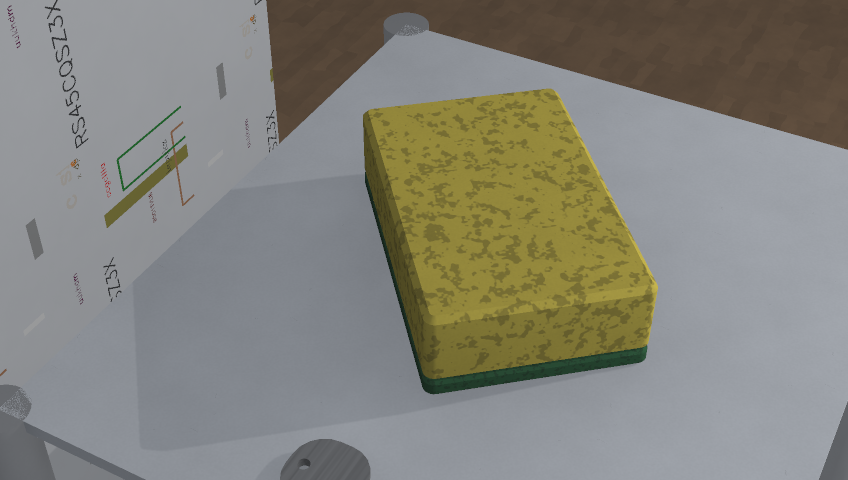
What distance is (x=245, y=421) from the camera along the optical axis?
375 mm

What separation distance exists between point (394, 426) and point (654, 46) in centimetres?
212.8

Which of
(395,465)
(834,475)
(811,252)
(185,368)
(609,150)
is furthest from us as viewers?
(834,475)

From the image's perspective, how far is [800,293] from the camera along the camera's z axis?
0.42 meters

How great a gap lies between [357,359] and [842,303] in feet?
0.54

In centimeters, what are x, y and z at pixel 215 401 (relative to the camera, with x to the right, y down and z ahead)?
(-6.5, 5.0, 38.1)

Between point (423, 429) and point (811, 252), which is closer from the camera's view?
point (423, 429)

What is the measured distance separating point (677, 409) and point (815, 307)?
0.231 ft

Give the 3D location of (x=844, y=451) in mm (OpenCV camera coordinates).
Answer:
(192, 97, 562)

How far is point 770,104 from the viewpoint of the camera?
2.25m

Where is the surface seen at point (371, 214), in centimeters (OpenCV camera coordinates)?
(-1.9, -0.9, 45.0)

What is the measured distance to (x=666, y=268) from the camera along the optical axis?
429 millimetres

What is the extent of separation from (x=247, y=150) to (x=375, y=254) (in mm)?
526

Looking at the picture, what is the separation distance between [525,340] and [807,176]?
0.16 m

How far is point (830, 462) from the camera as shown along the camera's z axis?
0.57 m

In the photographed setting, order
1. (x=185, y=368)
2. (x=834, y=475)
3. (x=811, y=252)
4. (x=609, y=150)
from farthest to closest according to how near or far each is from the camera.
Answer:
(x=834, y=475)
(x=609, y=150)
(x=811, y=252)
(x=185, y=368)

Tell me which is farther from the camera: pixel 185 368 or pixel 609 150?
pixel 609 150

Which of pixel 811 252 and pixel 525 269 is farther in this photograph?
pixel 811 252

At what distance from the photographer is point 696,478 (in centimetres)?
35.9

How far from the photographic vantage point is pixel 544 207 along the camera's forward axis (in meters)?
0.40

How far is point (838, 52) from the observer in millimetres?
2391

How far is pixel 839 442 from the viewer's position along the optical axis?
559 mm

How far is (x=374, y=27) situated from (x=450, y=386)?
83.83 inches
